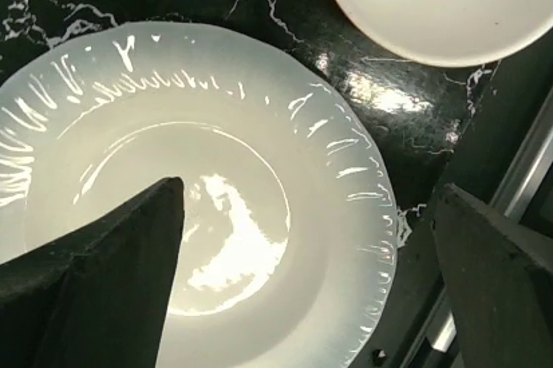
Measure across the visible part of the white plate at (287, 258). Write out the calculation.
Physical size: about 20.6 cm
Opposite edges: (12, 76), (355, 355)
Apparent size = sqrt((355 - 12)^2 + (355 - 76)^2) = 442 px
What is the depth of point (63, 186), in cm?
25.4
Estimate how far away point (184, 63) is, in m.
0.230
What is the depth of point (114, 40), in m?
0.223
